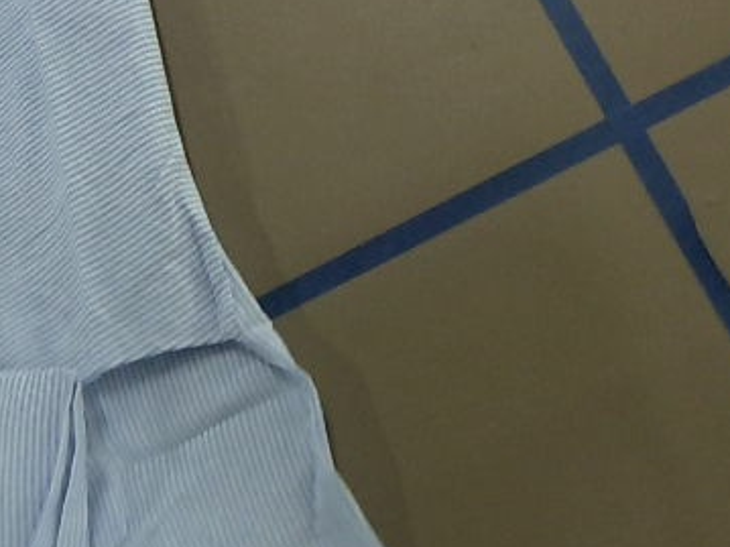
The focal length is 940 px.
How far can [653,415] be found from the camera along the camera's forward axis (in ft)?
1.037

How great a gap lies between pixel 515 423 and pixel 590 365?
0.107 feet

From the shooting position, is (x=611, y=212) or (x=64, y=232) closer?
(x=611, y=212)

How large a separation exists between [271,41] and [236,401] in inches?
5.28

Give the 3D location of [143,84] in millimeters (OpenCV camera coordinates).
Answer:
(-82, -70, 343)

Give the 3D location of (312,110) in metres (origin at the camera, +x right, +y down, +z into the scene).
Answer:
(-0.020, -0.060, 0.346)

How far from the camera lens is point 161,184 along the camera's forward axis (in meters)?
0.337

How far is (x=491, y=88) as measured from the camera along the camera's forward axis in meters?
0.336

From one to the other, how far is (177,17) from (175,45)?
0.45 inches

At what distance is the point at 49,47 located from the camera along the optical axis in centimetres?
35.2

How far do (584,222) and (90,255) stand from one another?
17.6 cm

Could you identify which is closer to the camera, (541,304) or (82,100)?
(541,304)

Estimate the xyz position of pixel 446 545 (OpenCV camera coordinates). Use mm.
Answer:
(27, 92, 324)

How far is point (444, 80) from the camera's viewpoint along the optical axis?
1.112 feet

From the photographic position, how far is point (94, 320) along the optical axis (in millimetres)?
337

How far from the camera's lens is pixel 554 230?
0.327 m

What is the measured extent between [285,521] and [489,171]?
5.55 inches

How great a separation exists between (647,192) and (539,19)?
0.073 metres

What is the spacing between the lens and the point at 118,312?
33.8 cm

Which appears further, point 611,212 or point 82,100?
point 82,100

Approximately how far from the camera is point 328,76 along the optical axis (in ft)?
1.137
